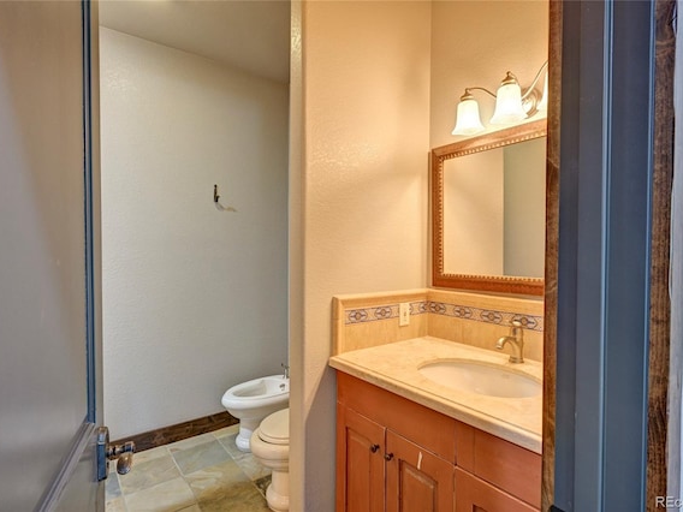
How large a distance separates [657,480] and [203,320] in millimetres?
2629

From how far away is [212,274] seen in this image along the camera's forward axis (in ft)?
8.77

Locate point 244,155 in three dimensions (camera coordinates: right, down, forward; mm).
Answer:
(-732, -762, 2808)

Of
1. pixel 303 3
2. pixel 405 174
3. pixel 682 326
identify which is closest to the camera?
pixel 682 326

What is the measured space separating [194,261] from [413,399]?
6.42 feet

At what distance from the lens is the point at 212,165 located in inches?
105

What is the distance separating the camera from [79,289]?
67 cm

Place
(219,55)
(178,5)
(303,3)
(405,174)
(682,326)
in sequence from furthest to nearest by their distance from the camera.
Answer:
1. (219,55)
2. (178,5)
3. (405,174)
4. (303,3)
5. (682,326)

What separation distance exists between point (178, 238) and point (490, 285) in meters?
2.01

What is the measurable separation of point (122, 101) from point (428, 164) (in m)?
1.92

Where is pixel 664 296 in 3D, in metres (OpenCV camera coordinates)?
(0.32, 0.04, 0.36)

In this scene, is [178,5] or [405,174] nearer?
[405,174]

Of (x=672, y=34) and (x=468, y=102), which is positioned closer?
(x=672, y=34)

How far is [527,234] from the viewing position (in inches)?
57.8

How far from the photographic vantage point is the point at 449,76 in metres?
1.73

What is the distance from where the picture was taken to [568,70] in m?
0.43

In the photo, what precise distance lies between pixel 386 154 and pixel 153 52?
1.82 metres

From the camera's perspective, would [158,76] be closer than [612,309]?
No

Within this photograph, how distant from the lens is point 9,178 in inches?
16.2

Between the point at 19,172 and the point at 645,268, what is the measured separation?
70 cm

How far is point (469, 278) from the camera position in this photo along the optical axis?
1.66 m

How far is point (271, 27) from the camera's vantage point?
2.28m

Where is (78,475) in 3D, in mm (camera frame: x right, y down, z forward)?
(-432, 361, 615)
